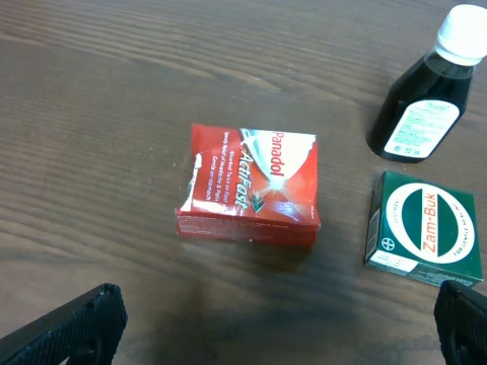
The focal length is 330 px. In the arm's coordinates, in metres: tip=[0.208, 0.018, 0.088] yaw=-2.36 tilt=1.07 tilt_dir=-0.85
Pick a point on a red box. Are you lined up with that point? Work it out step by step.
Red box: pixel (251, 202)
Going straight down, the gripper lands at: (249, 351)
Gap right in the image: about -0.005 m
Gap up in the image: about 0.074 m
Image right, in the arm's axes = (cos(yaw), sin(yaw)) = (cos(-2.36), sin(-2.36)) = (-0.710, -0.704)
Image up, in the arm's axes = (-sin(yaw), cos(yaw)) = (0.704, -0.710)
Move = gap right * image right + gap up * image up = -0.005 * (-0.710, -0.704) + 0.074 * (0.704, -0.710) = (0.056, -0.049) m
Goal = tip + move = (0.208, 0.018) + (0.056, -0.049) = (0.264, -0.031) m
Length of the move = sqrt(0.056^2 + (-0.049)^2) = 0.074 m
Lined up (within 0.02 m)? 0.074 >= 0.02, so no
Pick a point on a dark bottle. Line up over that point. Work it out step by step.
Dark bottle: pixel (424, 105)
Going straight down, the gripper lands at: (249, 351)
Gap right in the image: about 0.103 m
Gap up in the image: about 0.138 m
Image right, in the arm's axes = (cos(yaw), sin(yaw)) = (cos(-2.36), sin(-2.36)) = (-0.710, -0.704)
Image up, in the arm's axes = (-sin(yaw), cos(yaw)) = (0.704, -0.710)
Move = gap right * image right + gap up * image up = 0.103 * (-0.710, -0.704) + 0.138 * (0.704, -0.710) = (0.024, -0.170) m
Goal = tip + move = (0.208, 0.018) + (0.024, -0.170) = (0.232, -0.152) m
Length of the move = sqrt(0.024^2 + (-0.170)^2) = 0.172 m
Lined up before moving (within 0.02 m)? 0.172 >= 0.02, so no
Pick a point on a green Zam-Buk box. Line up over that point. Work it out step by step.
Green Zam-Buk box: pixel (422, 233)
Going straight down, the gripper lands at: (249, 351)
Gap right in the image: about 0.099 m
Gap up in the image: about 0.063 m
Image right, in the arm's axes = (cos(yaw), sin(yaw)) = (cos(-2.36), sin(-2.36)) = (-0.710, -0.704)
Image up, in the arm's axes = (-sin(yaw), cos(yaw)) = (0.704, -0.710)
Move = gap right * image right + gap up * image up = 0.099 * (-0.710, -0.704) + 0.063 * (0.704, -0.710) = (-0.026, -0.114) m
Goal = tip + move = (0.208, 0.018) + (-0.026, -0.114) = (0.182, -0.096) m
Length of the move = sqrt((-0.026)^2 + (-0.114)^2) = 0.117 m
Lined up before moving (within 0.02 m)? 0.117 >= 0.02, so no
